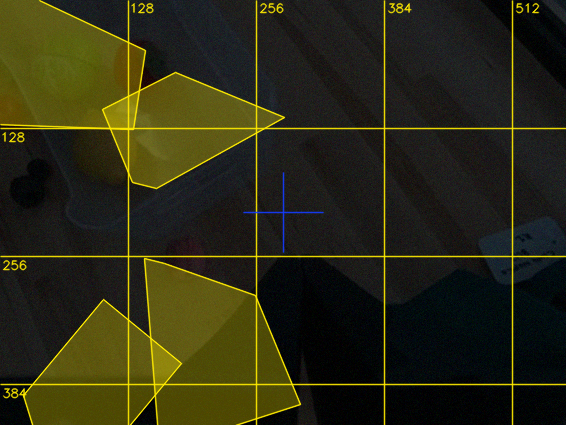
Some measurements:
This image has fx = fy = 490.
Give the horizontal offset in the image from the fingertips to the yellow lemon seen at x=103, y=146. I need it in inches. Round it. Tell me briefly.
Roughly 5 inches left for the yellow lemon seen at x=103, y=146.

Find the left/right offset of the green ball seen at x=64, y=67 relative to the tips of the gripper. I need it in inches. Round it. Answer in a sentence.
I'd say 6 inches left.

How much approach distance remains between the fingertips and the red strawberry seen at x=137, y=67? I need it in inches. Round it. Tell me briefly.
11 inches in the pointing direction.

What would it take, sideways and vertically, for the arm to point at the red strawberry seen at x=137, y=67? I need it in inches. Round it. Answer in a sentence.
You'd go 4 inches left and 1 inch up.

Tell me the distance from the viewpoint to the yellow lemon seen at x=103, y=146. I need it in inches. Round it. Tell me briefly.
13 inches or so.

